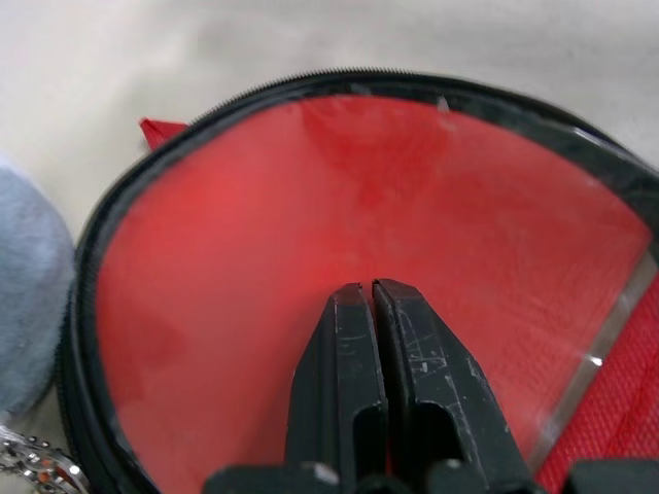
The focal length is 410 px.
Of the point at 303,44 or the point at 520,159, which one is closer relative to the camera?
the point at 520,159

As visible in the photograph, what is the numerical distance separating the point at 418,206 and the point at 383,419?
0.077m

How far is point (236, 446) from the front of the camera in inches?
3.48

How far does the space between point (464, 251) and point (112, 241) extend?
99mm

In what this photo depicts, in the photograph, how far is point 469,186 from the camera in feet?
0.412

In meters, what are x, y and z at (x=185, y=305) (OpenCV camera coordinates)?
(-0.039, 0.015, 0.108)

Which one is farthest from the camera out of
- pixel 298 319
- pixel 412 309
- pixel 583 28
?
pixel 583 28

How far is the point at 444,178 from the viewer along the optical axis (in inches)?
5.03

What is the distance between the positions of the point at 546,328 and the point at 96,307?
4.45 inches

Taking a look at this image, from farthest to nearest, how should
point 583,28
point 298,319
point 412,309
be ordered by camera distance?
point 583,28 > point 298,319 > point 412,309

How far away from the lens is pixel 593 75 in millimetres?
170

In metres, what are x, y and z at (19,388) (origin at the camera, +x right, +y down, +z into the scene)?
(-0.071, 0.032, 0.092)

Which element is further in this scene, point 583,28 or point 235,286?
point 583,28

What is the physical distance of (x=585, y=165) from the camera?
125 millimetres

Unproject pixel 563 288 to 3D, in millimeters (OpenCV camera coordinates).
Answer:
(61, 10, 106)

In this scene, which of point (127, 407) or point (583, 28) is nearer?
point (127, 407)

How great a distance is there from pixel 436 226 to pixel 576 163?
50 mm

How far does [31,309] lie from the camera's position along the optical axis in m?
0.089

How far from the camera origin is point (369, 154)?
13.4 cm

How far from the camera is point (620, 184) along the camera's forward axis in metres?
0.121

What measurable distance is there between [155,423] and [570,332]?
0.100 metres

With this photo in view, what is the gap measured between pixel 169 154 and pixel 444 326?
0.339 feet

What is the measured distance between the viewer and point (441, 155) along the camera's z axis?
13.2 cm
